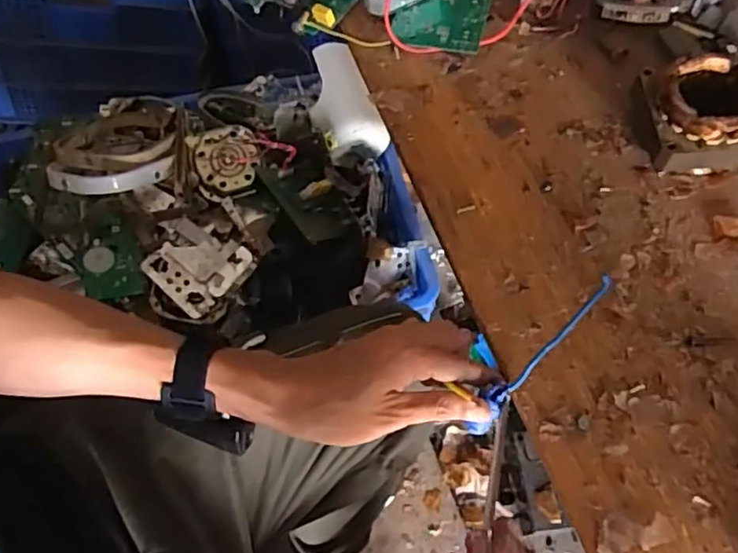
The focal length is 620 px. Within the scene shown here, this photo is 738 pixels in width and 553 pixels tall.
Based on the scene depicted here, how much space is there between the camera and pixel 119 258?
31.49 inches

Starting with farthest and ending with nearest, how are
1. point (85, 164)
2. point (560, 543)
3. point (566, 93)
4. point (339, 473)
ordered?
point (560, 543) → point (85, 164) → point (339, 473) → point (566, 93)

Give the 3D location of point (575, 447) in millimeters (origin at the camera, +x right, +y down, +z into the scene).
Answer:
(129, 106, 391)

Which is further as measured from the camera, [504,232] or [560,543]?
[560,543]

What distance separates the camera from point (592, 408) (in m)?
0.400

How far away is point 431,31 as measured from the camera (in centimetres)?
54.7

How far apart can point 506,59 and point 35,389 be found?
449 mm

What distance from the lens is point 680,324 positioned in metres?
0.422

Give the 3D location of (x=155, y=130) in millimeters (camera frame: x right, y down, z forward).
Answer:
(-323, -220, 928)

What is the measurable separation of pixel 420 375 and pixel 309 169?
0.514 m

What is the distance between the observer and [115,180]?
74.9cm

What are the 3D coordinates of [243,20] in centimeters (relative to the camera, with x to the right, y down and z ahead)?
(-24.6, -50.3, 120.1)

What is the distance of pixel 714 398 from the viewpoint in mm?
397

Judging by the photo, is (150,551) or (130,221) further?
(130,221)

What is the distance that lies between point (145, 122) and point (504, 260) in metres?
0.690

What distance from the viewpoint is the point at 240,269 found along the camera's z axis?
2.575 ft

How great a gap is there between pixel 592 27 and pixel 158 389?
1.537 ft

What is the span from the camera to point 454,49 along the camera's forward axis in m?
0.539

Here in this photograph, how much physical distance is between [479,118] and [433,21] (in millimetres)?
111

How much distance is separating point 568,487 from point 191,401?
0.243 meters

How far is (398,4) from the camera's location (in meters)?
0.552

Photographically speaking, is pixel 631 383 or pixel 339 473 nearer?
pixel 631 383

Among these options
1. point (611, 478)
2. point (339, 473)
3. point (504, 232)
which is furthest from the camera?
point (339, 473)
